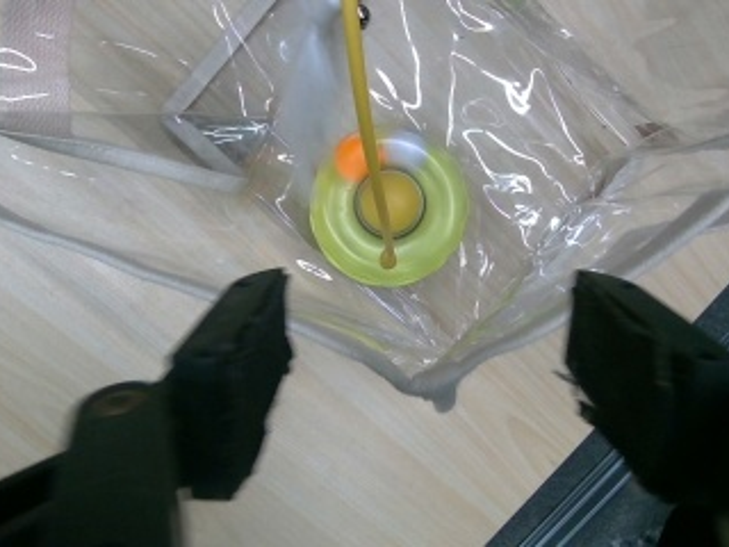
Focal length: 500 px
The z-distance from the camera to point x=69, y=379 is 309 millimeters.
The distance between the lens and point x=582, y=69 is 319 millimeters.
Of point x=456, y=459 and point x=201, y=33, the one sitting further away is point x=456, y=459.
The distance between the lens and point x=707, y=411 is 66 millimeters.
